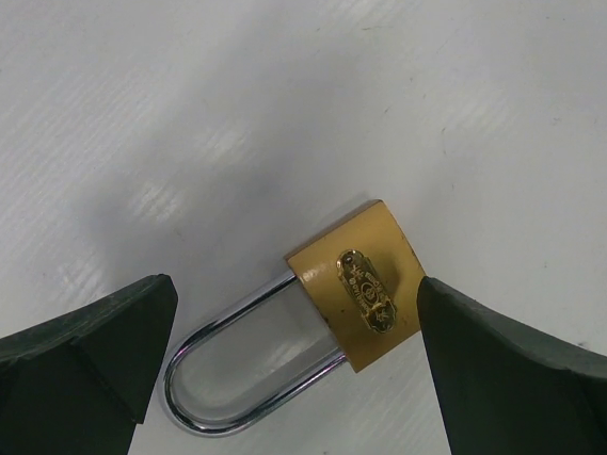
Prompt: quick q: point (555, 424) farther from cam than the brass padlock seen at (362, 287)? Answer yes or no.
Response: No.

Prompt: Tell me which of point (318, 67) and point (481, 440) is more distant from the lens.
Response: In this photo, of point (318, 67) and point (481, 440), the more distant one is point (318, 67).

Prompt: Depth estimate for the steel shackle seen at (234, 377), please.
Response: The range from the camera to the steel shackle seen at (234, 377) is 170 mm.

Prompt: What's the additional depth of point (299, 325) compared with point (456, 389)?
Response: The additional distance from the camera to point (299, 325), beyond point (456, 389), is 64 mm.

Prompt: So how far is the brass padlock seen at (362, 287) from the steel shackle seen at (234, 377)?
Response: The vector from the brass padlock seen at (362, 287) to the steel shackle seen at (234, 377) has a length of 65 mm.

Prompt: Depth estimate for point (408, 103), please.
Response: Looking through the camera, point (408, 103) is about 175 mm away.

Prompt: depth from camera for point (200, 98)
Response: The range from the camera to point (200, 98) is 157 mm.

